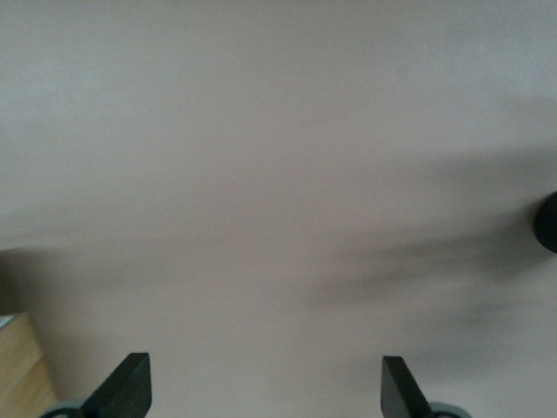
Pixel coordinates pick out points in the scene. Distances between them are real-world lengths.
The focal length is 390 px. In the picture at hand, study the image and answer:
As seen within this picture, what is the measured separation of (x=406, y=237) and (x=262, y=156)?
0.237 m

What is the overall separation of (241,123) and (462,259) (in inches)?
14.89

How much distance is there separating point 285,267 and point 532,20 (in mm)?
462

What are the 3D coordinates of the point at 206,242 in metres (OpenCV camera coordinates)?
(-0.101, 0.048, 0.562)

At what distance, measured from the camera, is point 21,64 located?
502mm

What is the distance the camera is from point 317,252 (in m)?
0.568

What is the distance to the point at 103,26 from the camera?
1.616 feet

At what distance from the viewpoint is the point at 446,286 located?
1.915 ft

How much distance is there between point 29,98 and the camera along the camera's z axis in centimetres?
51.2

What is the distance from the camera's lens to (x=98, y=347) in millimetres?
601

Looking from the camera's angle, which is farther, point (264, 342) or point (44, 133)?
point (264, 342)

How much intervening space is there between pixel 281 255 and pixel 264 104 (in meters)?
0.211

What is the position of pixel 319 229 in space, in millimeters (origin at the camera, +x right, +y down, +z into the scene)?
(59, 29, 559)

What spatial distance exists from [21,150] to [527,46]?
674mm

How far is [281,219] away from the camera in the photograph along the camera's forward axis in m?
0.555

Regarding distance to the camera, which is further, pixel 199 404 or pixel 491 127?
pixel 199 404

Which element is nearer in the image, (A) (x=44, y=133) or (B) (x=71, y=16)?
(B) (x=71, y=16)

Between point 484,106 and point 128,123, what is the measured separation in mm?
472

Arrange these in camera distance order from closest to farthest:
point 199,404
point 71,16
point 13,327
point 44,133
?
point 71,16 → point 44,133 → point 13,327 → point 199,404

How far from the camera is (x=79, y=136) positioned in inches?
20.63

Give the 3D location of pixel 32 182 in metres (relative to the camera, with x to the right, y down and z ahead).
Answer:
(-0.329, -0.035, 0.538)

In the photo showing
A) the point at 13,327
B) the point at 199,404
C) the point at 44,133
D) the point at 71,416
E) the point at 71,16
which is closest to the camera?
the point at 71,416

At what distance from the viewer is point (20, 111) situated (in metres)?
0.516
